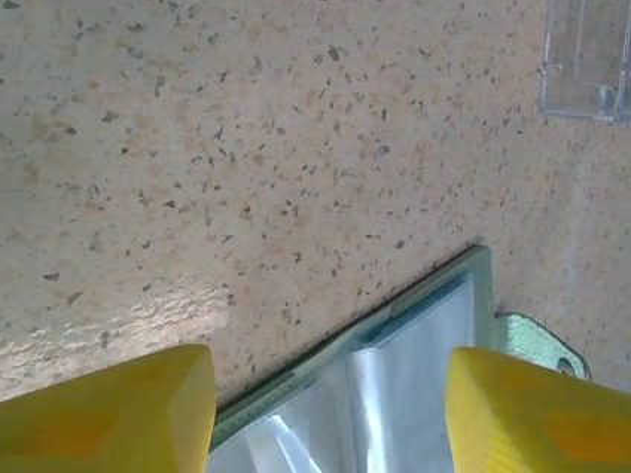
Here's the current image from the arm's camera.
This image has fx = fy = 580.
- camera-to-holder @ x=404, y=388 distance: 201 mm.
- the holder @ x=404, y=388 left or right of hand: Right.
- tool-frame up/down offset to the holder @ x=404, y=388: Down by 88 mm.
